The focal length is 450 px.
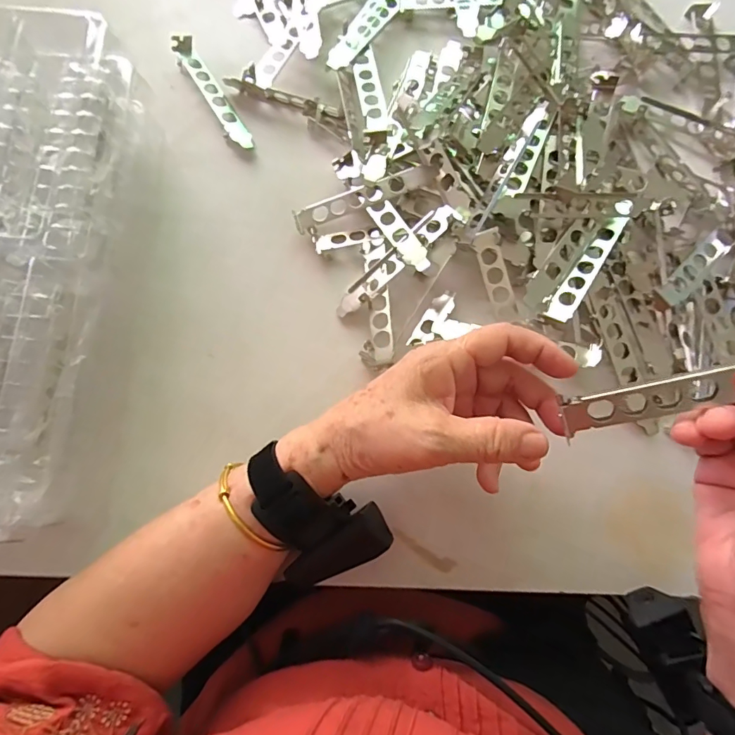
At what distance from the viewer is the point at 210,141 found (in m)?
0.39

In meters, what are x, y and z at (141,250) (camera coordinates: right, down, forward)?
(-0.184, -0.096, 0.366)

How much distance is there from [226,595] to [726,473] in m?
0.29

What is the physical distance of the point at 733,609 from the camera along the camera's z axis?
0.700ft

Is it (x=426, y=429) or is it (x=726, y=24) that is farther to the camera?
(x=726, y=24)

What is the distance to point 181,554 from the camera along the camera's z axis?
0.26m

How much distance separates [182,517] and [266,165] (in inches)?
11.51

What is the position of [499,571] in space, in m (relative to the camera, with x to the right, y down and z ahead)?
(0.095, 0.147, 0.323)

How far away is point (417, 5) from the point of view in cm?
40.5

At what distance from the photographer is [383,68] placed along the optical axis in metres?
0.39

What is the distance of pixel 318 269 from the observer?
371 millimetres

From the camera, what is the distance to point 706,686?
0.24 meters

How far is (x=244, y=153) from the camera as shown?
388mm

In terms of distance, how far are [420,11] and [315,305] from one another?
29.3 cm

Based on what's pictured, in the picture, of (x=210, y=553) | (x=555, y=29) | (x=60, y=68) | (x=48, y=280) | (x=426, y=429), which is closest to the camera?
(x=426, y=429)

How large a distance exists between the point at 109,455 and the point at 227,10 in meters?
0.41

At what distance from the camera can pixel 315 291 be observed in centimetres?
36.7

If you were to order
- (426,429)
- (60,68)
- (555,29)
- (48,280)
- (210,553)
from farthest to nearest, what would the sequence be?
(555,29)
(60,68)
(48,280)
(210,553)
(426,429)

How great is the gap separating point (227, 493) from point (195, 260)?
0.20 meters

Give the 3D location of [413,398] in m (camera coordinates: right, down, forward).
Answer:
(0.026, 0.017, 0.251)

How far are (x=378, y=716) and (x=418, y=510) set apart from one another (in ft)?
0.43

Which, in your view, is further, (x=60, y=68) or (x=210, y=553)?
(x=60, y=68)

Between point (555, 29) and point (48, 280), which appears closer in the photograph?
point (48, 280)
